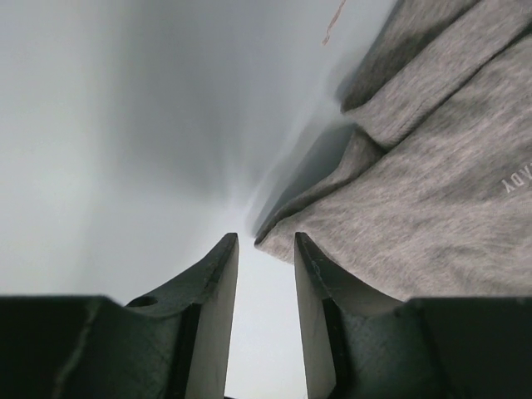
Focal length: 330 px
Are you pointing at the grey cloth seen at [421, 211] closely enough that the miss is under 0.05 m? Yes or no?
no
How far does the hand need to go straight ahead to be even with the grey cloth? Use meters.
0.02 m
